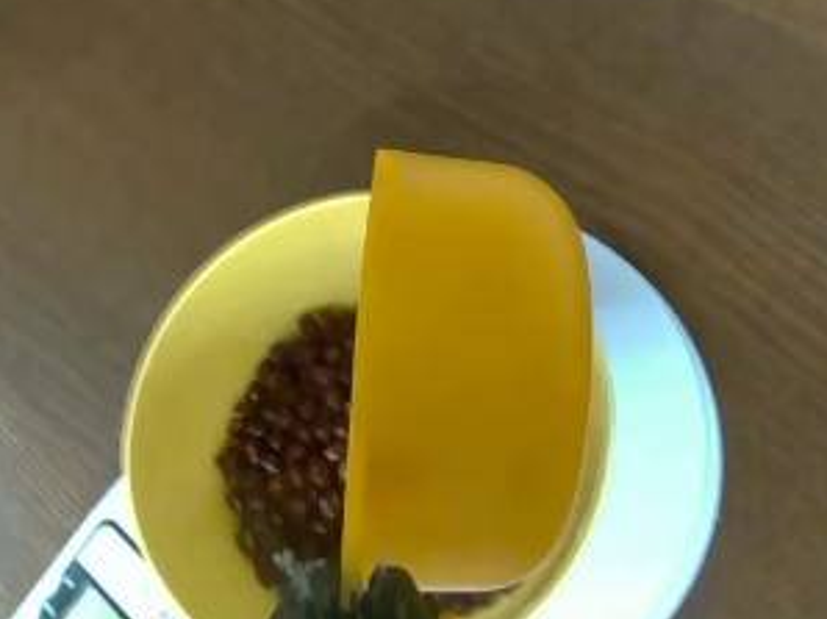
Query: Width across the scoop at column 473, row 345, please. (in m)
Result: 0.030 m
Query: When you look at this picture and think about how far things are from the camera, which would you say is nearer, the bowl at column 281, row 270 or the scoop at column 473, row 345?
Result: The scoop
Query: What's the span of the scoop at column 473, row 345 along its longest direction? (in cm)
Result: 5.7 cm
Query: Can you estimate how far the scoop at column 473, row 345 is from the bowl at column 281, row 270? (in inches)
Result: 5.7 in
